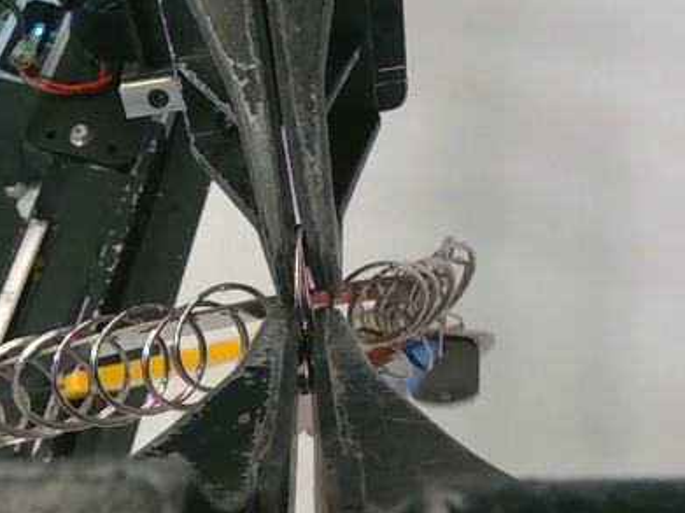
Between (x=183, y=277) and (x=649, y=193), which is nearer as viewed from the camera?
(x=183, y=277)

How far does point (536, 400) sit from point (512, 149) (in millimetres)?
178

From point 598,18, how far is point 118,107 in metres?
0.38

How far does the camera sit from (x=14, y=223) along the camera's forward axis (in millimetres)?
452

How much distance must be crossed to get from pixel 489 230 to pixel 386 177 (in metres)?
0.08

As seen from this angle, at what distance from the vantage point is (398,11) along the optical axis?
19.7cm

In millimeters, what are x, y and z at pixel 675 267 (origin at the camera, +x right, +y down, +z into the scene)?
(225, 7, 519)

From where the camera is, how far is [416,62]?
55.6 cm

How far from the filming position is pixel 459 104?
54.7 cm

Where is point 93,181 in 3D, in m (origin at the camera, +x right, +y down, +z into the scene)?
(-0.159, -0.048, 0.473)

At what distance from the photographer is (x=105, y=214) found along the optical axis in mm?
466

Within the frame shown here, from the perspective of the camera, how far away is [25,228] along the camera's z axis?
0.45m

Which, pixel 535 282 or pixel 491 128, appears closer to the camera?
pixel 535 282

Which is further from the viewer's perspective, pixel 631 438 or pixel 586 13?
pixel 586 13

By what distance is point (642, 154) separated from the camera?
55.4 cm

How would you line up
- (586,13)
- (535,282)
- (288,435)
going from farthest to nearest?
(586,13), (535,282), (288,435)

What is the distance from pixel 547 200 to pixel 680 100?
0.498 feet

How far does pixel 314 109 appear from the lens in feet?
0.48

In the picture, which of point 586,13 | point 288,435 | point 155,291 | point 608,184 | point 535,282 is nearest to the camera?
point 288,435

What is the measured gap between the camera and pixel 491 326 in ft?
1.58

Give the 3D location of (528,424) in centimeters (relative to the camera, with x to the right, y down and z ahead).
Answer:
(11.1, 10.1, 45.8)

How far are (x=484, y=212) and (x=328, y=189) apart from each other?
38.0cm

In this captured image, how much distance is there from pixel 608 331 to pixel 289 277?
394 millimetres
